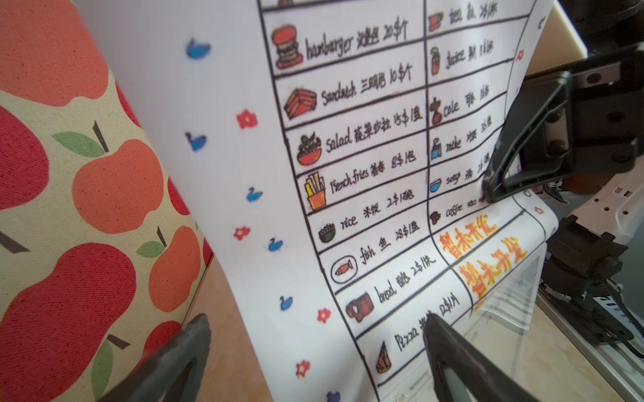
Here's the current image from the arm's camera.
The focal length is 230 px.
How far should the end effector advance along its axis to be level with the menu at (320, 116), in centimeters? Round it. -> 2
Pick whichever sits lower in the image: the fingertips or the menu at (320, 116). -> the fingertips
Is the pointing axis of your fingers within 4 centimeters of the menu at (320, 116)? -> no
